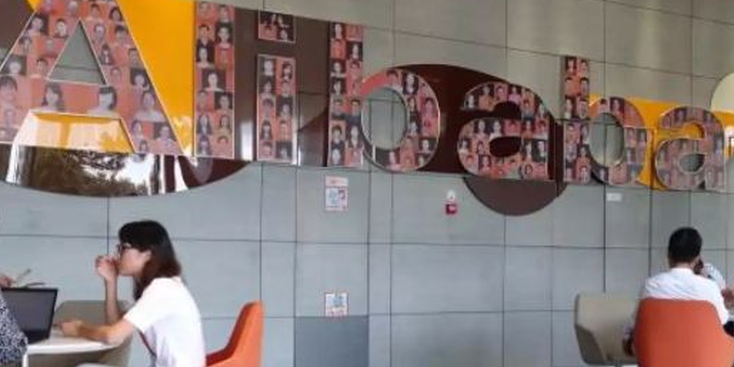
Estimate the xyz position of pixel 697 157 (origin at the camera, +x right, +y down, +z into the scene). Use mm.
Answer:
(3300, -257, 10518)

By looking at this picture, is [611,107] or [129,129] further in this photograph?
[611,107]

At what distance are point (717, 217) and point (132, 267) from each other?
778 centimetres

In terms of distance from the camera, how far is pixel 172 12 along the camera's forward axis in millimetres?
7628

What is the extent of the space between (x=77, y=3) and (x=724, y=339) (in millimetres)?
4697

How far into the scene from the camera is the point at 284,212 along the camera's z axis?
811 centimetres

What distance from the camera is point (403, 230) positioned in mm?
8723

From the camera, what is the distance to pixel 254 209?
7970 millimetres

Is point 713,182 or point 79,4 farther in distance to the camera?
point 713,182

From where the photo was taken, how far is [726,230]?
10.6m

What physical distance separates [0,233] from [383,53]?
3.33m

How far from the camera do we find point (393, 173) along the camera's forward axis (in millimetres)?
8682

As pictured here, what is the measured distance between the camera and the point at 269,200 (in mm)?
8041

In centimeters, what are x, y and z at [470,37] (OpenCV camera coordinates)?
(90, -126, 912)

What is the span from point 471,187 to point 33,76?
3.81m

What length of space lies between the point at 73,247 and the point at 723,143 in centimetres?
661

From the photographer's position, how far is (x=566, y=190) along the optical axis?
9644 millimetres

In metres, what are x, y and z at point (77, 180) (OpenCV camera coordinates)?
(-1.98, -0.02, 7.24)

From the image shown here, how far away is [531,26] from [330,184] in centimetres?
255

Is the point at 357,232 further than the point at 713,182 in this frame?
No

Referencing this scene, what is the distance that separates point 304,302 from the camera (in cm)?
818
